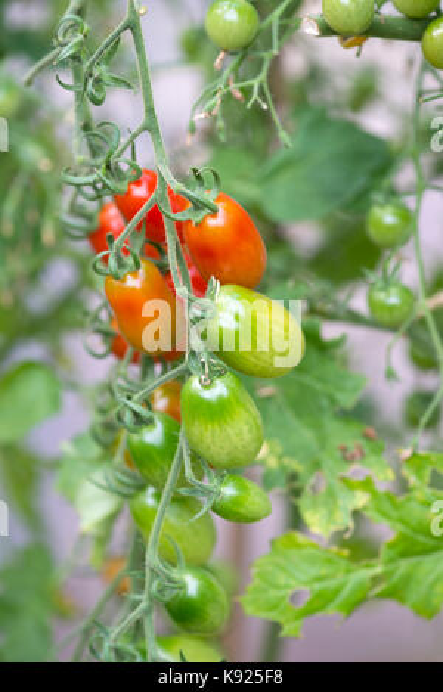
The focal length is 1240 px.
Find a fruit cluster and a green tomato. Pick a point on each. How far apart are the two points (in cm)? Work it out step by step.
Fruit cluster: pixel (201, 396), depth: about 44.7 cm
Green tomato: pixel (222, 421), depth: about 44.6 cm
Offset in the image plane: about 1.2 cm
Depth offset = 44.7 - 44.6 = 0.1 cm
Total distance = sqrt(offset in the image plane^2 + depth offset^2) = sqrt(1.2^2 + 0.1^2) = 1.2 cm
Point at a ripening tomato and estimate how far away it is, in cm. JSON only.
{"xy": [146, 312], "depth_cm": 48.6}
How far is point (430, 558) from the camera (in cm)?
58.6
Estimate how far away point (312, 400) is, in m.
0.669
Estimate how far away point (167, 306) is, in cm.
49.1
